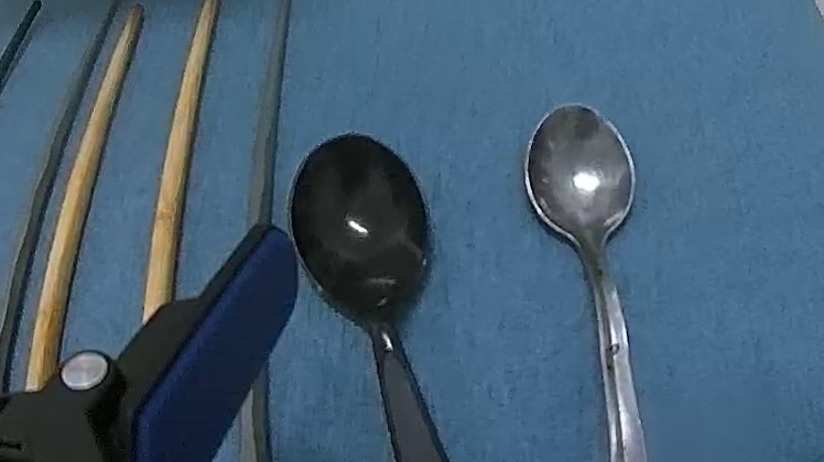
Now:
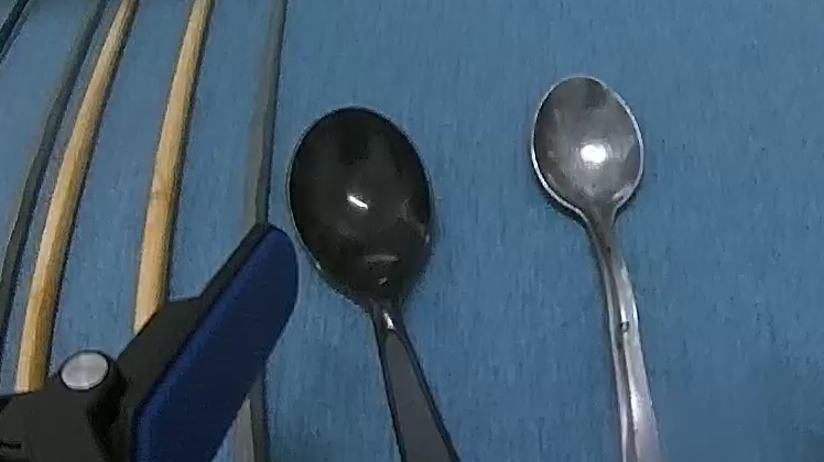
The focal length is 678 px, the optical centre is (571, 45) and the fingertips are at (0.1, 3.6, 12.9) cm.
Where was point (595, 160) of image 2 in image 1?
[588, 187]
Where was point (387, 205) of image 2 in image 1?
[385, 230]
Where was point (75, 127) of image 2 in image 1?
[81, 147]
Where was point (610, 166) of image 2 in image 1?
[602, 193]
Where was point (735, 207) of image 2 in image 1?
[721, 235]
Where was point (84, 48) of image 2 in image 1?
[88, 70]
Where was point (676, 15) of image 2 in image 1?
[667, 44]
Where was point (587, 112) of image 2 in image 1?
[580, 141]
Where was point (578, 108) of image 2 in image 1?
[571, 136]
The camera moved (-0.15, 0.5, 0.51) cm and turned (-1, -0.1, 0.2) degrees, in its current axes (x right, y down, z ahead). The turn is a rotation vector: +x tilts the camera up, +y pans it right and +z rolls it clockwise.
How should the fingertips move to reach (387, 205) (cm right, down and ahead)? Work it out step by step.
Same point in image 1: (385, 230)
Lens distortion: too large to triangulate
Estimated depth: about 14.2 cm
Right of the camera: about -4.0 cm
Down from the camera: about 3.5 cm
Offset = (right, down, depth) - fingertips = (-4.0, 3.5, 14.2) - (0.1, 3.6, 12.9) = (-4.1, -0.1, 1.3) cm
Would closing now pinch that exact spot? maybe
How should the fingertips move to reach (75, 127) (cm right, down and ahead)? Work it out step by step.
Same point in image 1: (81, 147)
Lens distortion: too large to triangulate
Estimated depth: about 15.7 cm
Right of the camera: about -14.4 cm
Down from the camera: about 2.4 cm
Offset = (right, down, depth) - fingertips = (-14.4, 2.4, 15.7) - (0.1, 3.6, 12.9) = (-14.5, -1.2, 2.8) cm
Would closing now pinch that exact spot? no
